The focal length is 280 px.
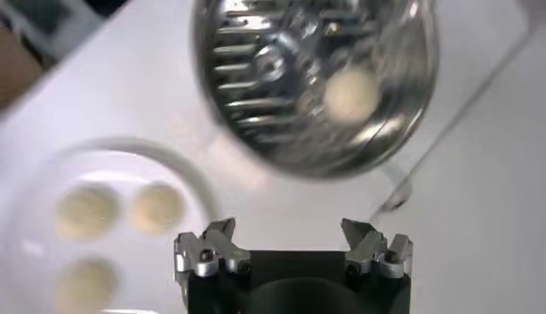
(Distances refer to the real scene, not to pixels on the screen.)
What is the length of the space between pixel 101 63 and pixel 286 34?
1.026 ft

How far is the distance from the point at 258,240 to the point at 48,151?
377 mm

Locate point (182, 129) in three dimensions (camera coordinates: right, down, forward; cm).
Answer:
(-16.3, -5.0, 48.3)

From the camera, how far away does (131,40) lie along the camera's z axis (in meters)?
0.464

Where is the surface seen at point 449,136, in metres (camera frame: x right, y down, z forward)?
(0.353, -0.043, 0.566)

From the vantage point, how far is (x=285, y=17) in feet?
1.207

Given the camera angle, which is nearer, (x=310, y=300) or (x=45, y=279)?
(x=310, y=300)

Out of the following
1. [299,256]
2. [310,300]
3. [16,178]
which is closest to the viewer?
[310,300]

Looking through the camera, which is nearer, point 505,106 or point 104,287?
point 104,287

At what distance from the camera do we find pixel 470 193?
53.8 centimetres

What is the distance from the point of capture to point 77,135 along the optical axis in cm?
45.1

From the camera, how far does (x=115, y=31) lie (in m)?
0.459

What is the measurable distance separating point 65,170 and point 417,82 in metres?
0.543

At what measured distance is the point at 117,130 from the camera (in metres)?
0.462

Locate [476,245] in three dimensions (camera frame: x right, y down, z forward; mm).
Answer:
(374, 162, 516)

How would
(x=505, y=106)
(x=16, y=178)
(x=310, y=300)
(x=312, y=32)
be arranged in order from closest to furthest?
(x=310, y=300) < (x=312, y=32) < (x=16, y=178) < (x=505, y=106)

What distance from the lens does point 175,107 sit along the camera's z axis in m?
0.479

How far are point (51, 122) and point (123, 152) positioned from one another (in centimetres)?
11.6

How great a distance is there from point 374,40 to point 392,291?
347 mm

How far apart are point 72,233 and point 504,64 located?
0.863 metres

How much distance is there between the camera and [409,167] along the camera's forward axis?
1.879 feet

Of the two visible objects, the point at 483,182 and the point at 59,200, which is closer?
the point at 59,200

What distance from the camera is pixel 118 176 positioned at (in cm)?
45.7
